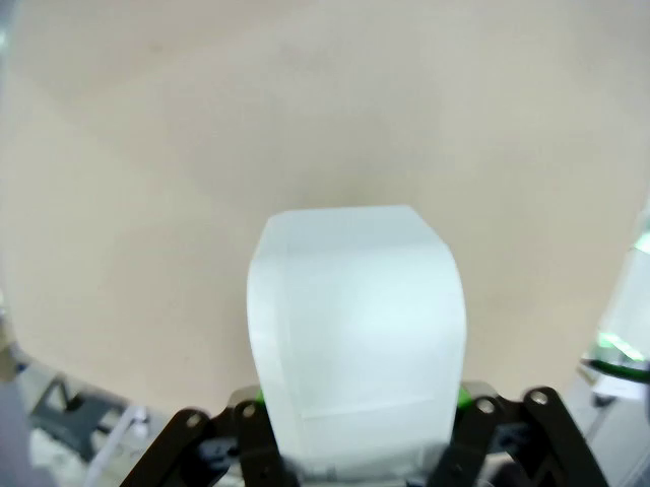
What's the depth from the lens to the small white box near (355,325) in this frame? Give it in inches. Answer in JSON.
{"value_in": 3.0}

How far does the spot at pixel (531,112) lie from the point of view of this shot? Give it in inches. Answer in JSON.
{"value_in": 9.2}

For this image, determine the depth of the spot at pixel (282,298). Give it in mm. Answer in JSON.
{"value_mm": 75}

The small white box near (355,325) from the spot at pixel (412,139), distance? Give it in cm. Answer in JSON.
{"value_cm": 19.8}

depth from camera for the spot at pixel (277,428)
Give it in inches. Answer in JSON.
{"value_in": 3.2}

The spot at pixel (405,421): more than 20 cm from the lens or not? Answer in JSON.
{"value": false}

